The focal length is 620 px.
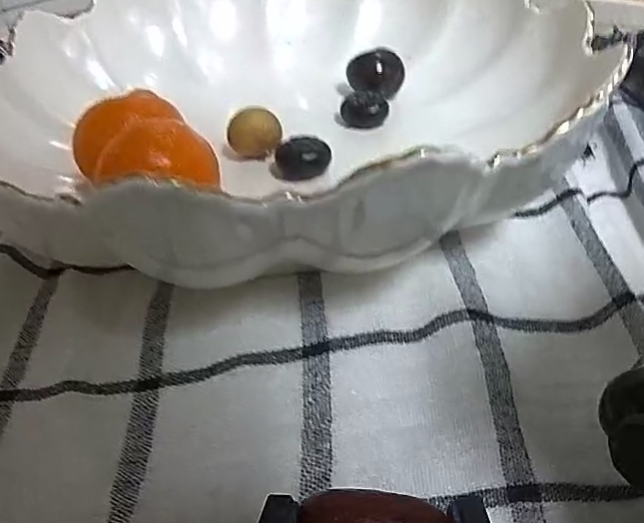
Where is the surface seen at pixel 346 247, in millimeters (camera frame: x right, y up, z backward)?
(7, 4, -166)

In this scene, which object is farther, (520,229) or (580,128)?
(520,229)

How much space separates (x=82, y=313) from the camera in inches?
8.05

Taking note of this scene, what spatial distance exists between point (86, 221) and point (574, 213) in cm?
17.3

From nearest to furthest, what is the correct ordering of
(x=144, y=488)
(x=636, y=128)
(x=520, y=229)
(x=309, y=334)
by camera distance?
(x=144, y=488) → (x=309, y=334) → (x=520, y=229) → (x=636, y=128)

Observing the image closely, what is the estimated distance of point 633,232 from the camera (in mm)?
226

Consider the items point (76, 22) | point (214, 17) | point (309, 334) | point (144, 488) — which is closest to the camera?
point (144, 488)

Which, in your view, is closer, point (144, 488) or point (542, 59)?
point (144, 488)

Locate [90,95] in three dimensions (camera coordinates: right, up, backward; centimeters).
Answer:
(-11.7, 8.7, -28.9)

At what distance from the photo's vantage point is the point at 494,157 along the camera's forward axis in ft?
0.511

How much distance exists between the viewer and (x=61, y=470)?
0.155 meters

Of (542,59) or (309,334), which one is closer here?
(309,334)

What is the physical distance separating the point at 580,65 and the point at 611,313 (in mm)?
110

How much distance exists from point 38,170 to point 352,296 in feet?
0.458

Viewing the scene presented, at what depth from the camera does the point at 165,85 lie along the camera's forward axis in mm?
314

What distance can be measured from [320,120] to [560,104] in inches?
4.41

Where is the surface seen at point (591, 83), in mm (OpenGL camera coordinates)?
(99, 70, -209)

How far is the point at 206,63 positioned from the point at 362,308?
20.0 centimetres

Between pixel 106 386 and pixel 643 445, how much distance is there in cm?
15.1

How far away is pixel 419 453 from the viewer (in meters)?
0.154

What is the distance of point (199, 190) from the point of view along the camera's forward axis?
13.3 cm

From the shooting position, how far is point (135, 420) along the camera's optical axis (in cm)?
16.8

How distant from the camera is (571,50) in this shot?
241mm
